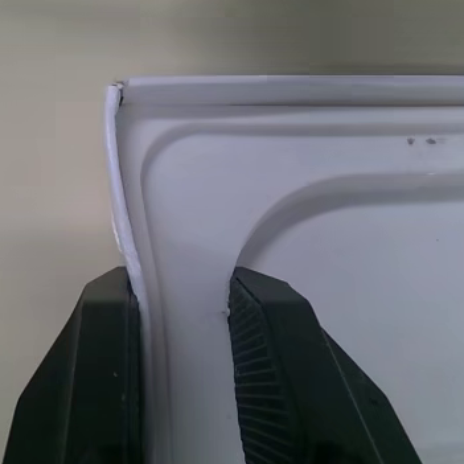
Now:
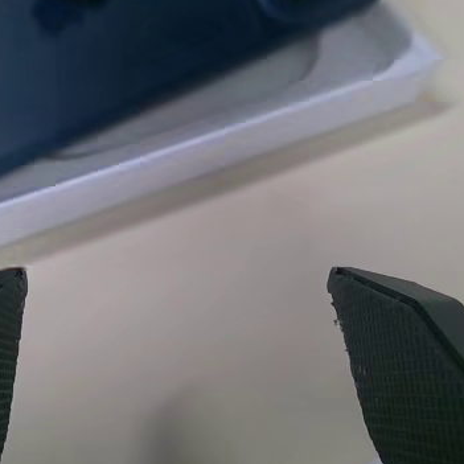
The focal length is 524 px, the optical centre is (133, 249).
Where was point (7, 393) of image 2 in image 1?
on the gripper
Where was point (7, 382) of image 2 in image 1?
on the gripper
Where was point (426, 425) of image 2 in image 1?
on the gripper
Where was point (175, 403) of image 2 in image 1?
out of view
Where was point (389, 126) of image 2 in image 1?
out of view
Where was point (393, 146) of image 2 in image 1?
out of view
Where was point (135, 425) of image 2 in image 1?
out of view
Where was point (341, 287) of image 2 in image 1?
on the gripper
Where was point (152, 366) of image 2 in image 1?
out of view
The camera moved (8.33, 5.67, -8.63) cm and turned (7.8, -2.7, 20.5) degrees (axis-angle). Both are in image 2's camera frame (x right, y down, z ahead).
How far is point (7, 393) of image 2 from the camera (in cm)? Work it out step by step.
Match in image 1: it moves with the camera, so can't triangulate
Depth by eye ≈ 8.7 cm
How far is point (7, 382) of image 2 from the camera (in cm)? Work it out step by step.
Match in image 1: it moves with the camera, so can't triangulate
Depth by eye ≈ 8.8 cm
